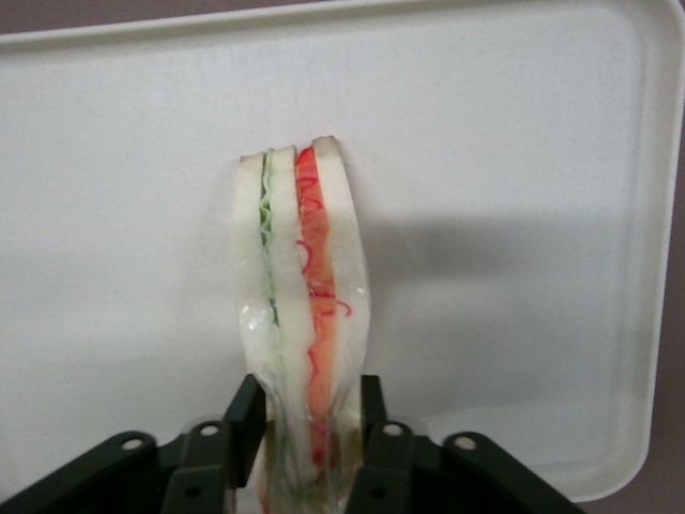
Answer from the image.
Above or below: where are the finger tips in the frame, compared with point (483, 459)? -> above
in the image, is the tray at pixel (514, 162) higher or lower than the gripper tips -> higher
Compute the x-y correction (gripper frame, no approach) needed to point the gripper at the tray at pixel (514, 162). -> right: 93 millimeters / up: 93 millimeters
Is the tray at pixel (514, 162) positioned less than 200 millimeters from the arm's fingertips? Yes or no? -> yes
